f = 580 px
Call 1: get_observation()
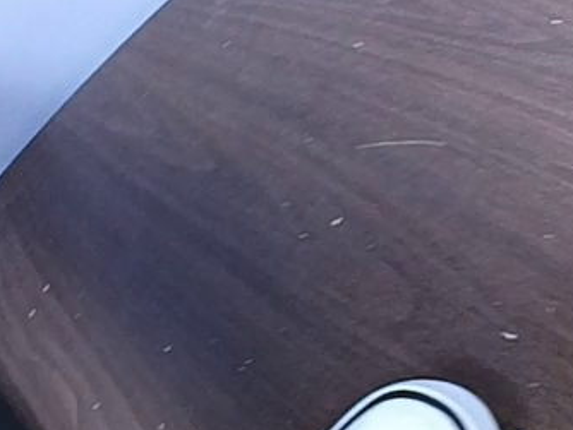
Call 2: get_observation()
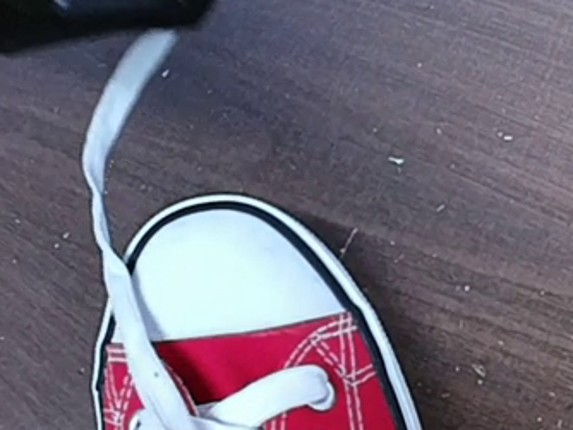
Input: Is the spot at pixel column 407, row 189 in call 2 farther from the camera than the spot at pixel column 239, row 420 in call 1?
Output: no
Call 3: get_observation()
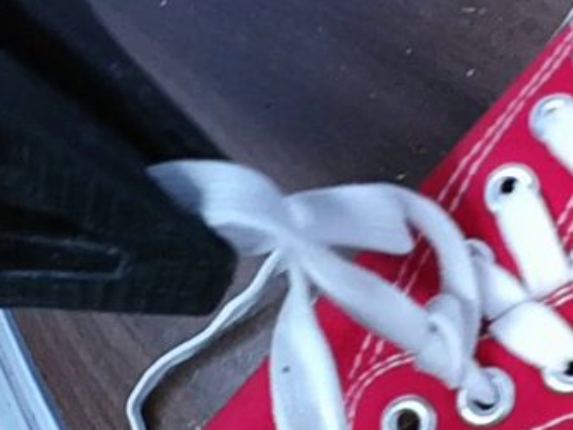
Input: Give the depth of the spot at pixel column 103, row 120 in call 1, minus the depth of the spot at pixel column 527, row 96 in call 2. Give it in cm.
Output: 27.3 cm
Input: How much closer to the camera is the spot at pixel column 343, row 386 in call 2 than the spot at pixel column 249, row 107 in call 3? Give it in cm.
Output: 6.8 cm
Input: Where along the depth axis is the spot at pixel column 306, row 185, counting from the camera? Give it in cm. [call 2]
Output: approximately 22.6 cm
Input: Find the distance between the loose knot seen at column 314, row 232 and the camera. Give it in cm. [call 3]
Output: approximately 8.6 cm
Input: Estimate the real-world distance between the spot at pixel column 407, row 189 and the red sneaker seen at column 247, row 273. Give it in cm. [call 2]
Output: approximately 8.8 cm
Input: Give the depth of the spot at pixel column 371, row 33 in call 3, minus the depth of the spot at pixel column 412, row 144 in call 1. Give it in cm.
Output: -16.0 cm
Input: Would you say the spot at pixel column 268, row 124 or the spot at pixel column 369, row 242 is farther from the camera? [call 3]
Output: the spot at pixel column 268, row 124
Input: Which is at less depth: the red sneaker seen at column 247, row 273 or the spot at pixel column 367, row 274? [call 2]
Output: the red sneaker seen at column 247, row 273
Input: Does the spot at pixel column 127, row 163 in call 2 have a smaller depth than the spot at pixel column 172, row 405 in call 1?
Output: yes
